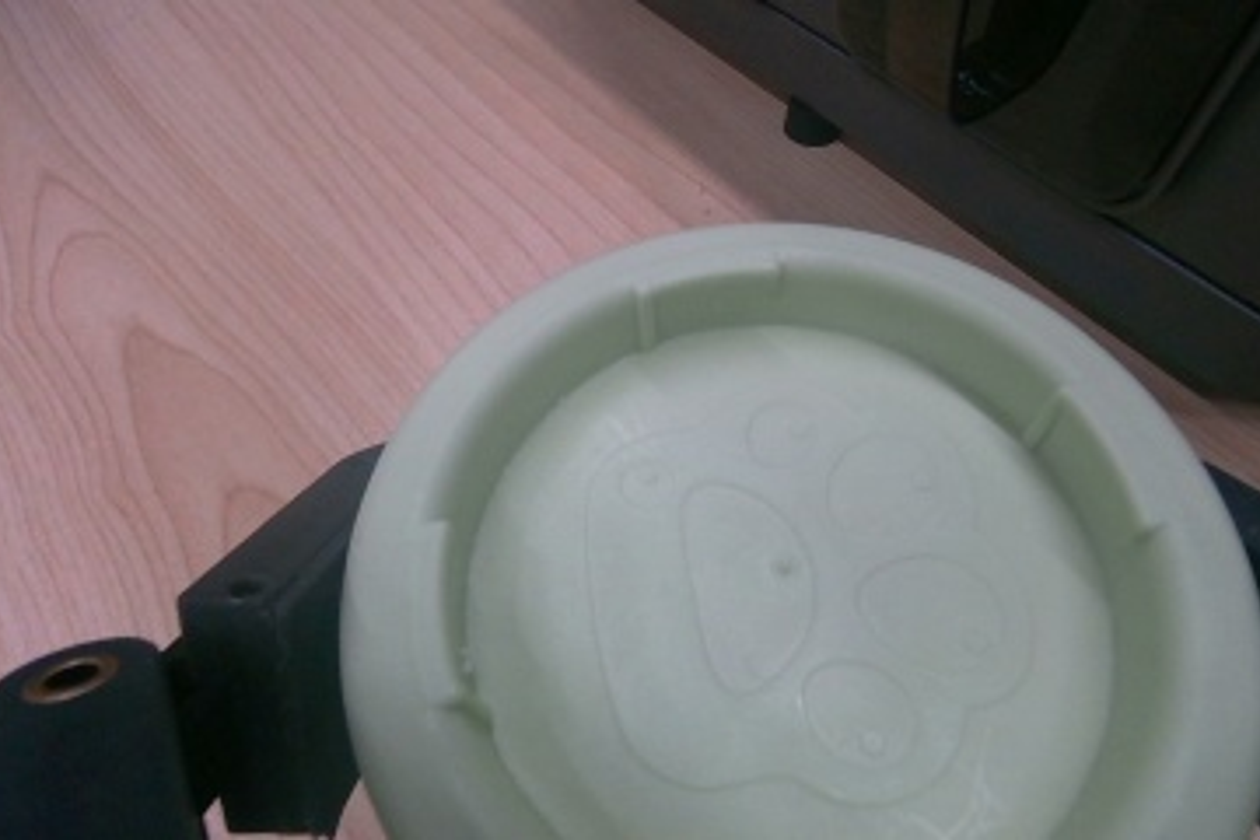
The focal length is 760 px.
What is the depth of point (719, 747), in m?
0.061
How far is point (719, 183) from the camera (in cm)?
20.2
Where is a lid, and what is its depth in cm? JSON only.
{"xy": [799, 572], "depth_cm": 6.9}
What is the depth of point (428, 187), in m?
0.203
